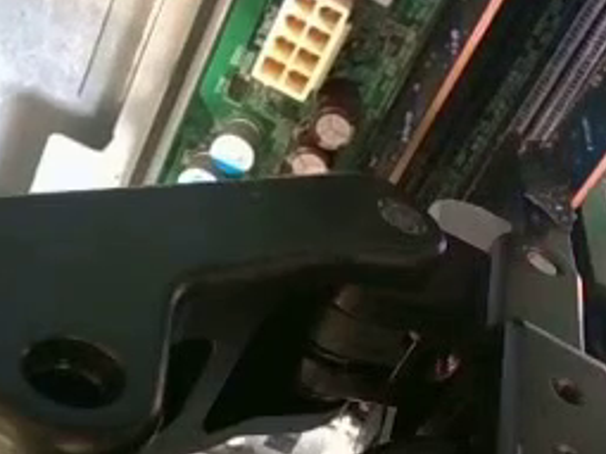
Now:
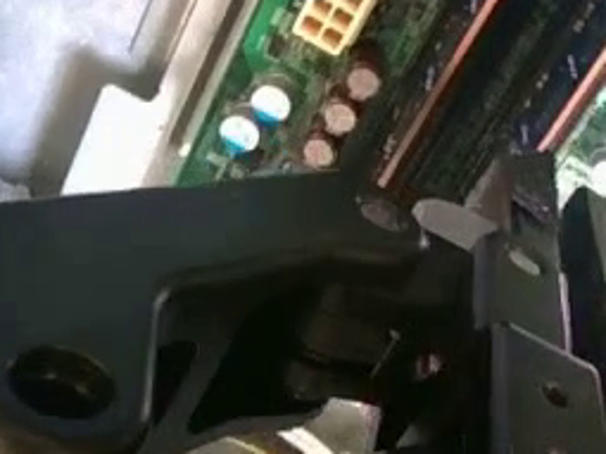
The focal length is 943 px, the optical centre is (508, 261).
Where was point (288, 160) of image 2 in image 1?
hidden
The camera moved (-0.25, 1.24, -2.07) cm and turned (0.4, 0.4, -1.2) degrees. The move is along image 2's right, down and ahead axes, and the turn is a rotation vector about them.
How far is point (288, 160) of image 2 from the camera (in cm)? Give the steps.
Match in image 1: hidden, so can't triangulate
Depth by eye ≈ 19.7 cm
